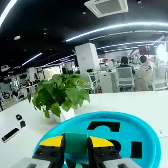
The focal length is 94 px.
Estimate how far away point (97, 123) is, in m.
0.181
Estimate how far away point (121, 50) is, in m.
4.765
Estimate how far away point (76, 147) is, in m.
0.109
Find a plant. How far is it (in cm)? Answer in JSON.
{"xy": [58, 95], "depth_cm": 47.9}
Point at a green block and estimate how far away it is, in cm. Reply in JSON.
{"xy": [77, 142], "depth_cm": 11.2}
